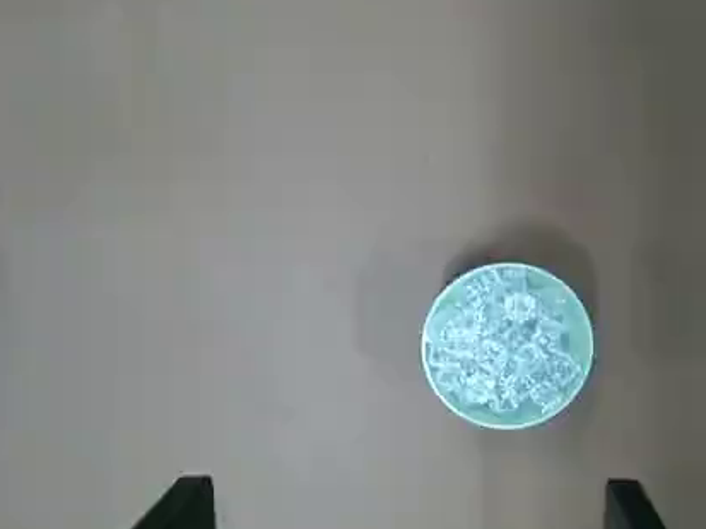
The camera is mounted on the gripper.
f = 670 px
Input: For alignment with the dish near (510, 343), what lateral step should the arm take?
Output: right 51 millimeters
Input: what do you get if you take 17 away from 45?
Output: 45 minus 17 is 28.
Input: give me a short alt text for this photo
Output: round container of clear pieces on a plain grey surface
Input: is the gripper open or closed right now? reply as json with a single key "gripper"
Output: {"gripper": "open"}
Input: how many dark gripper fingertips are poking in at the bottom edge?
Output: two of them
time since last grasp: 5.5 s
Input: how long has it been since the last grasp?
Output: 5.5 s
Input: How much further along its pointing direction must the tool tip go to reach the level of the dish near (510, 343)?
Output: 375 millimeters
